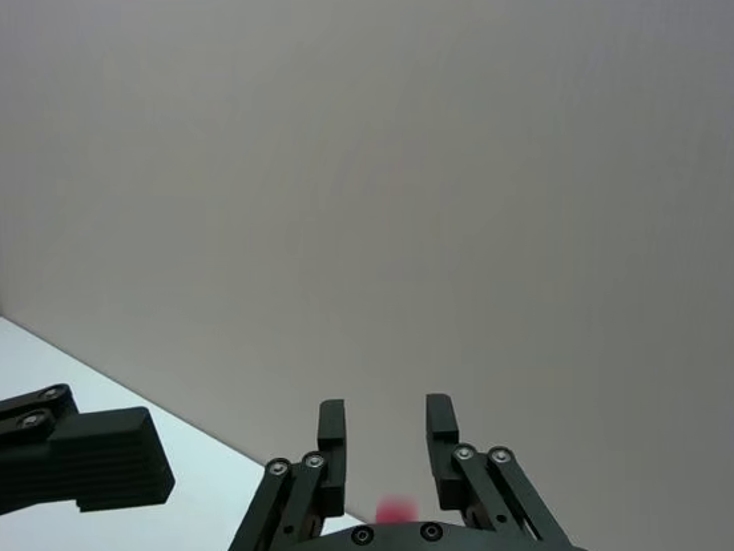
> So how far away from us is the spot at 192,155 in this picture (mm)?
446 mm
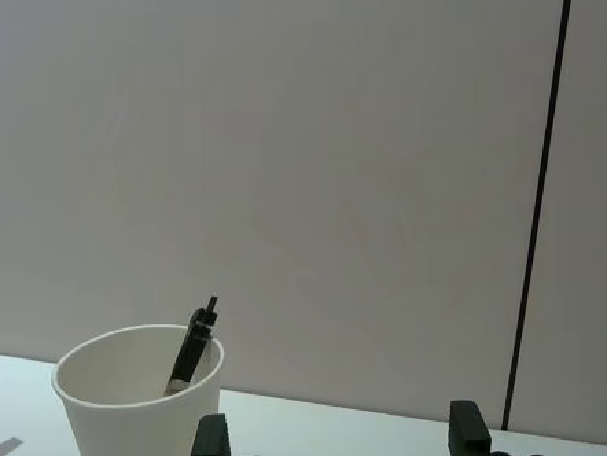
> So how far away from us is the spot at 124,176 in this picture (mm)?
440 mm
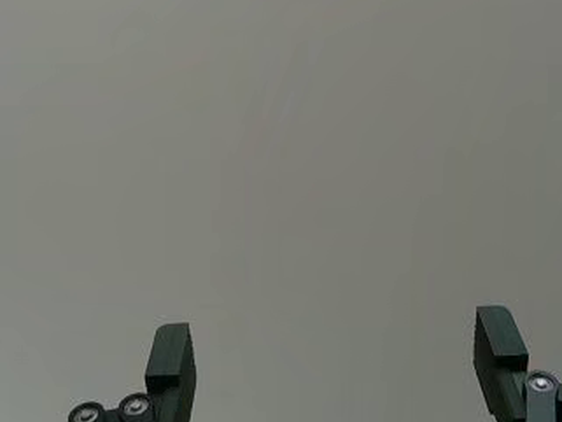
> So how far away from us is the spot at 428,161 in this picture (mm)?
298 mm
